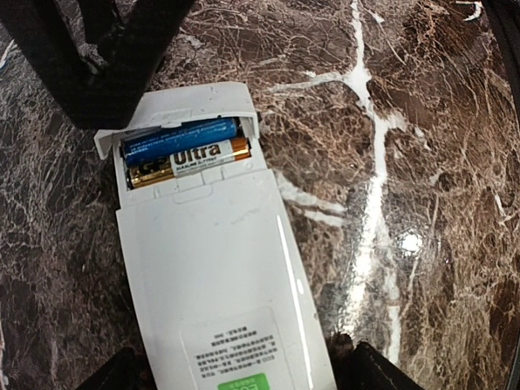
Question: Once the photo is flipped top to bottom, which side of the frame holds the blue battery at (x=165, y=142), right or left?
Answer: left

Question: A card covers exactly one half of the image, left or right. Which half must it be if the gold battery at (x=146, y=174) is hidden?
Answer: left

